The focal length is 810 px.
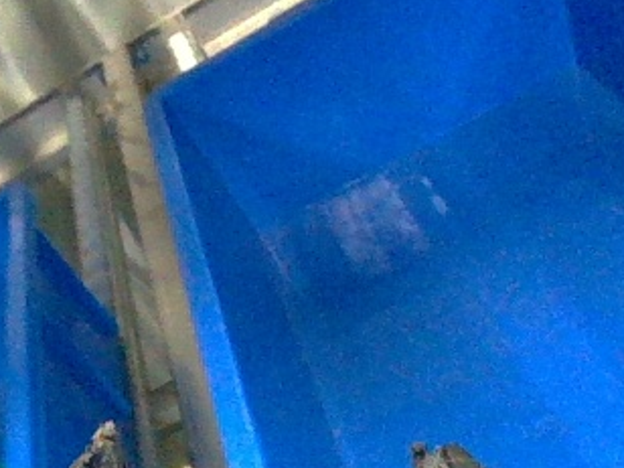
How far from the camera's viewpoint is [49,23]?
1.055 meters

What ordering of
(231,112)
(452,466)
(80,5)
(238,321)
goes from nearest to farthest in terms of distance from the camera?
(452,466)
(238,321)
(231,112)
(80,5)

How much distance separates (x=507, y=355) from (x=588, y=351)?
4.9 cm

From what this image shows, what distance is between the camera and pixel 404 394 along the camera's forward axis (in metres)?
0.553

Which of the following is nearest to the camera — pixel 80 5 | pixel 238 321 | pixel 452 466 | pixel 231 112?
pixel 452 466

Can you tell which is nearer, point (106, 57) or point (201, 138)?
point (201, 138)

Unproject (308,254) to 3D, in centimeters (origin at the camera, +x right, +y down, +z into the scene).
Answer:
(-0.4, 1.8, 68.9)

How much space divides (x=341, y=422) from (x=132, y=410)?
0.186m

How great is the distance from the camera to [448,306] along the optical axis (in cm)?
59.5

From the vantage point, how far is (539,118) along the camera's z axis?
69.9 cm

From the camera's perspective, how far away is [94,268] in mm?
828

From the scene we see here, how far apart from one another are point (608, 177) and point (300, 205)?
0.245 meters

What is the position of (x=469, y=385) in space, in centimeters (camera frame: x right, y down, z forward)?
(10.2, 10.0, 54.1)

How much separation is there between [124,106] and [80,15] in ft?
0.497

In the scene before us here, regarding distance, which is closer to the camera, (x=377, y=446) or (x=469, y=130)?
(x=377, y=446)

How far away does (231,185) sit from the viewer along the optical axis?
690mm

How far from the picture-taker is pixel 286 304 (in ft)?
2.155

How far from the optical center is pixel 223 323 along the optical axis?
42.5cm

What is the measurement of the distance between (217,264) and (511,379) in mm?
204

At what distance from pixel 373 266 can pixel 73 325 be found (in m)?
0.241

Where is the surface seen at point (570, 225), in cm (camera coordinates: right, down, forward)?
(18.4, -0.5, 60.8)

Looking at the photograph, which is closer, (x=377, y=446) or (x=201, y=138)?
(x=377, y=446)

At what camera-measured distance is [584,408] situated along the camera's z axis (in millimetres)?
501
